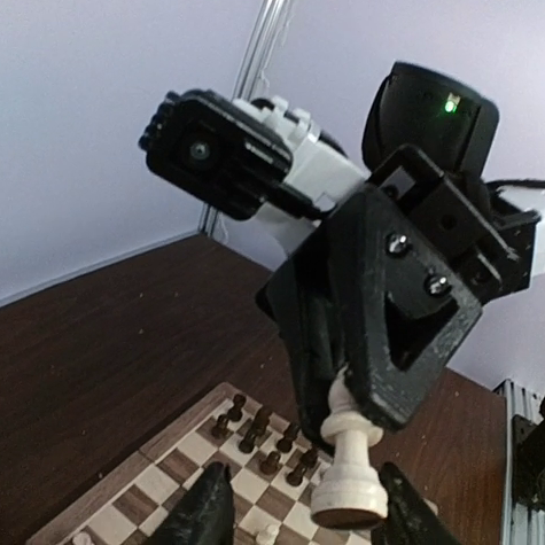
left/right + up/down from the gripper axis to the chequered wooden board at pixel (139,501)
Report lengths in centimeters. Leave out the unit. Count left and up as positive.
(+13.7, -19.7)

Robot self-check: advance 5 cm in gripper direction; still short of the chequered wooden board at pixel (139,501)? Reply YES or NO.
YES.

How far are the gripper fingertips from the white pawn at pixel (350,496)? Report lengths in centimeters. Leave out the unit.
3.0

